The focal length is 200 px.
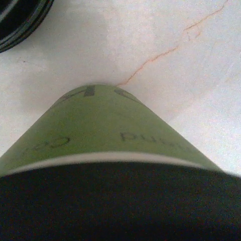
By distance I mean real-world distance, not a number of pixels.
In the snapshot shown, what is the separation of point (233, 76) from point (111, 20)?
0.090m

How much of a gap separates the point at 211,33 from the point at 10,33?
111 mm

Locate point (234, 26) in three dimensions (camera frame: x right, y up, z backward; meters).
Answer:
(0.069, 0.057, -0.123)

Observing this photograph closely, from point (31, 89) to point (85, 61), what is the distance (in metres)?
0.036

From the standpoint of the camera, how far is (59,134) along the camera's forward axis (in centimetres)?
6.3

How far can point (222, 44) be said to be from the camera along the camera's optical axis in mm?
126

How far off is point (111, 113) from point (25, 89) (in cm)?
6.7

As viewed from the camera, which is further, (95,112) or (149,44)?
(149,44)

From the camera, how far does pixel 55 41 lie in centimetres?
10.7

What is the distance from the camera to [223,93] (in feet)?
0.460

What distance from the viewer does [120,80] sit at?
12.3cm

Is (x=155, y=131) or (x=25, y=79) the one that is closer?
(x=155, y=131)

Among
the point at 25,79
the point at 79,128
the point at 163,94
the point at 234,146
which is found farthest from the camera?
the point at 234,146

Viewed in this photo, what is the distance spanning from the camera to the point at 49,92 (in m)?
0.117

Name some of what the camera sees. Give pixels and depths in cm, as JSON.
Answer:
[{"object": "takeout coffee", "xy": [99, 126], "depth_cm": 6.5}]

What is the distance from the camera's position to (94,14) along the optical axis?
0.347 ft

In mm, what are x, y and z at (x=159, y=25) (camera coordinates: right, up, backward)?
(23, 55, -115)

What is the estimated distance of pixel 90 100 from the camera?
9.1 centimetres
